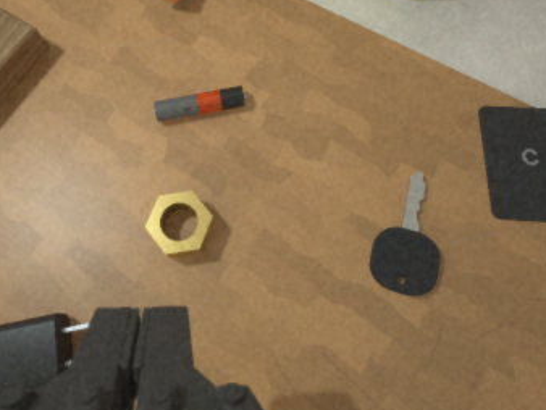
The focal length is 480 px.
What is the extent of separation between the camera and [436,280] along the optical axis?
8.47 inches

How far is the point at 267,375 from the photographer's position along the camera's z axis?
8.14 inches

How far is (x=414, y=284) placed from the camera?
21.4cm

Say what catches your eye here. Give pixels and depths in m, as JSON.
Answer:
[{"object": "battery", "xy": [199, 104], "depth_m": 0.222}, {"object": "key", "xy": [406, 251], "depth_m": 0.217}, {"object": "nut", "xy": [163, 215], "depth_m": 0.210}, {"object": "plug", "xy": [10, 357], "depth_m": 0.186}]

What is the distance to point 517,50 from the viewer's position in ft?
0.81

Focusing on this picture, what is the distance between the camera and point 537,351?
21.5 cm
